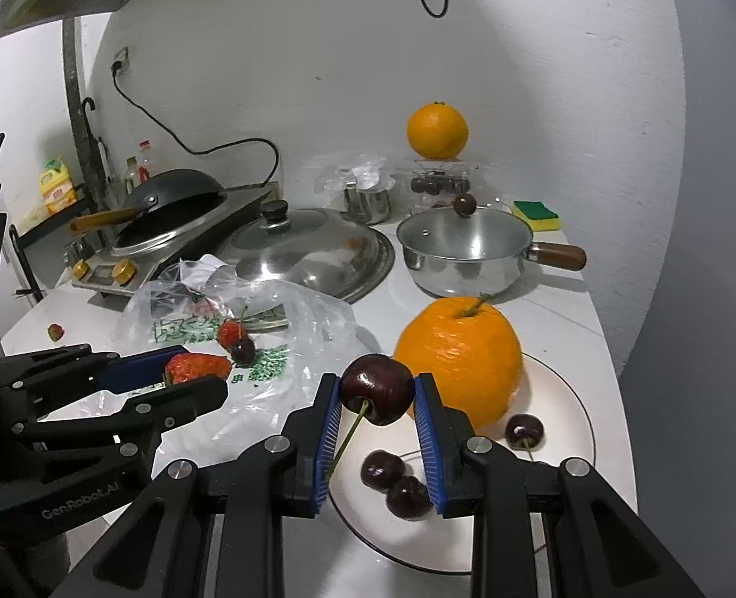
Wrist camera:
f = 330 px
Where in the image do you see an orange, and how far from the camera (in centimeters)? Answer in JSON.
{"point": [458, 355], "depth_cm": 18.0}
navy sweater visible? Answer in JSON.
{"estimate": false}
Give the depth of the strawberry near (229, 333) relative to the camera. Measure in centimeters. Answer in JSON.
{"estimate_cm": 33.4}
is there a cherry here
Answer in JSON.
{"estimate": true}
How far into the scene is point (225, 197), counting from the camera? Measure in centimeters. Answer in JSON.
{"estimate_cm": 62.2}
